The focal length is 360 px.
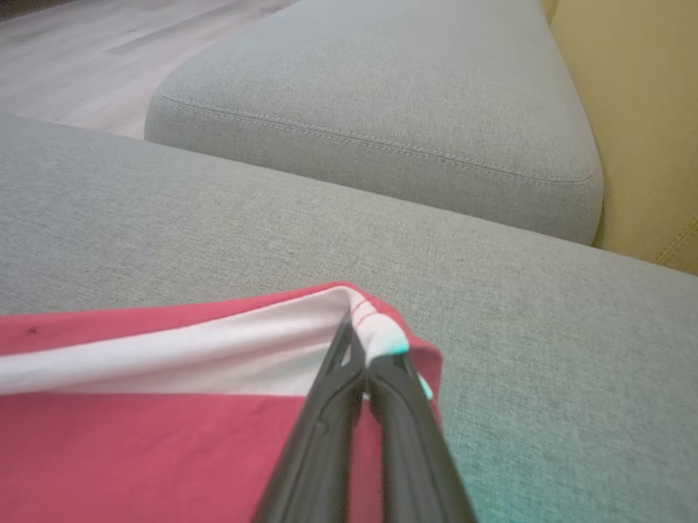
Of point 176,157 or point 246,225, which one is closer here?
point 246,225

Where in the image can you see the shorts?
(115, 436)

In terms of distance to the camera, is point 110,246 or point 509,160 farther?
point 509,160

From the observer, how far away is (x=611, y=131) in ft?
1.464

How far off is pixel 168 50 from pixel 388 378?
73.71 inches

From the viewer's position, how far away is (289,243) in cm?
19.4

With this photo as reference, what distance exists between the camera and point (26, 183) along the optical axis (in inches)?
8.81

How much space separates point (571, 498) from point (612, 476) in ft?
0.064

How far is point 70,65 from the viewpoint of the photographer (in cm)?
139.3

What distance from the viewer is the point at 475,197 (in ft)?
1.232

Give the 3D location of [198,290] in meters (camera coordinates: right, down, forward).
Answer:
(-0.068, 0.013, 0.164)

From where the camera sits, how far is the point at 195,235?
0.638 feet

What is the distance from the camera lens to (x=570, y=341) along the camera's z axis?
155 mm

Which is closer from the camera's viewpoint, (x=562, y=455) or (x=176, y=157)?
(x=562, y=455)

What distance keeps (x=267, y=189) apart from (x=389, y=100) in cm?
23.1

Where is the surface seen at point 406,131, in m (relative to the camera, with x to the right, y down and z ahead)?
(0.060, -0.135, 0.383)

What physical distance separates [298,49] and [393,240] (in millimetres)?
382

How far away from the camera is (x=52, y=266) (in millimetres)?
170
